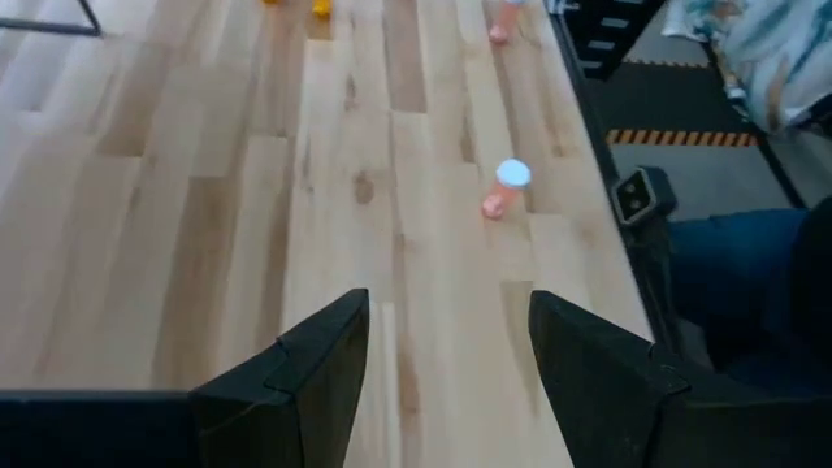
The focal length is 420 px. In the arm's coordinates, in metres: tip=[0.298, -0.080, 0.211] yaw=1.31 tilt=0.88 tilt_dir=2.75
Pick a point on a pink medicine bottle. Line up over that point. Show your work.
Pink medicine bottle: pixel (512, 181)
Going straight down, the gripper lands at: (382, 418)
Error right in the picture ≈ 0.095 m
Error up in the picture ≈ 0.179 m
Picture right, in the arm's axes = (cos(yaw), sin(yaw)) = (cos(1.31), sin(1.31)) = (0.258, 0.966)
Picture up, in the arm's axes = (-sin(yaw), cos(yaw)) = (-0.966, 0.258)
Move = error right × picture right + error up × picture up = 0.095 × (0.258, 0.966) + 0.179 × (-0.966, 0.258) = (-0.148, 0.138) m
New position = tip + move = (0.298, -0.080) + (-0.148, 0.138) = (0.150, 0.058) m
Length of the move = √((-0.148)² + 0.138²) = 0.202 m
Already lined up (within 0.02 m)? 0.202 ≥ 0.02, so no
